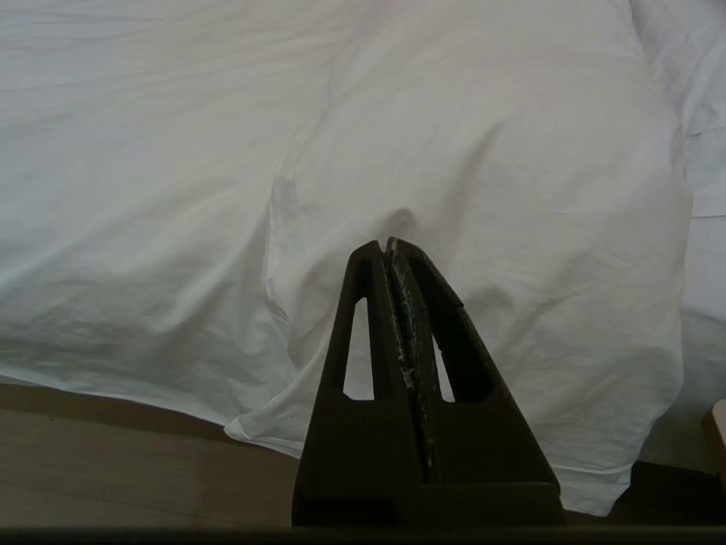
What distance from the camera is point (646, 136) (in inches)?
13.22

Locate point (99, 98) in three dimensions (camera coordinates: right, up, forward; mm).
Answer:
(-269, 178, 498)

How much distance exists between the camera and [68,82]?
1.733 ft

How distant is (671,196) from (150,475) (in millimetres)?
872

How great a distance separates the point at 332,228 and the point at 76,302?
0.243 m

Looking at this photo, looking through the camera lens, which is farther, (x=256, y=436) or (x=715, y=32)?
(x=715, y=32)

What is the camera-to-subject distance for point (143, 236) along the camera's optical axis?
0.407m

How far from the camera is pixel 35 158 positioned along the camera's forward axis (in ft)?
1.479

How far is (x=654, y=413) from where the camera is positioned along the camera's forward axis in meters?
0.382

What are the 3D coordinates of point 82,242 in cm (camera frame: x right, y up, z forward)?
(-23.6, 2.5, 41.0)

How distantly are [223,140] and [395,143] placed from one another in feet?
0.673

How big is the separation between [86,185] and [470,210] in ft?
1.110

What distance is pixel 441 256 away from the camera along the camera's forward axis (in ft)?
1.057

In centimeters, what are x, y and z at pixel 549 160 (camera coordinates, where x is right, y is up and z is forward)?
(12.2, 7.3, 32.0)

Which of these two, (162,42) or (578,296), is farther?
(162,42)

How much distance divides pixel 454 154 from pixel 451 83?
0.071 metres

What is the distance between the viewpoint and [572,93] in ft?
1.131

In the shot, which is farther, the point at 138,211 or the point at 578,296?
the point at 138,211

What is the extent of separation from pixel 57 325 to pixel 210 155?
0.201 m

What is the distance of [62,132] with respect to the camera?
466 mm

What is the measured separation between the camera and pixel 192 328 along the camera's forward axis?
0.416 meters

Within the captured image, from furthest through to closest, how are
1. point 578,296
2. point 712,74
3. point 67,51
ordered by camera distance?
point 67,51, point 712,74, point 578,296

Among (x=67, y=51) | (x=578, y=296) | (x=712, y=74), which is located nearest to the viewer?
(x=578, y=296)
